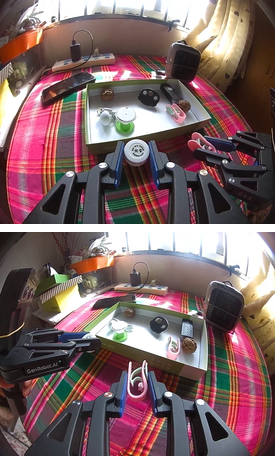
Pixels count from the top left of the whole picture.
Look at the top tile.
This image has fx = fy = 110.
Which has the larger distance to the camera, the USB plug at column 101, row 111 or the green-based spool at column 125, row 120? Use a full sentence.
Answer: Of the USB plug at column 101, row 111 and the green-based spool at column 125, row 120, the camera is farther from the USB plug.
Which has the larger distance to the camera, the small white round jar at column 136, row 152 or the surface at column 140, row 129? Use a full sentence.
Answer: Of the small white round jar at column 136, row 152 and the surface at column 140, row 129, the camera is farther from the surface at column 140, row 129.
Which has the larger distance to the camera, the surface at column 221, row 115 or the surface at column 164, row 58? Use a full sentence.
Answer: Of the surface at column 221, row 115 and the surface at column 164, row 58, the camera is farther from the surface at column 164, row 58.
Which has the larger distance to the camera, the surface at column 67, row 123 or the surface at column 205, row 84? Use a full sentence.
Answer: Of the surface at column 67, row 123 and the surface at column 205, row 84, the camera is farther from the surface at column 205, row 84.
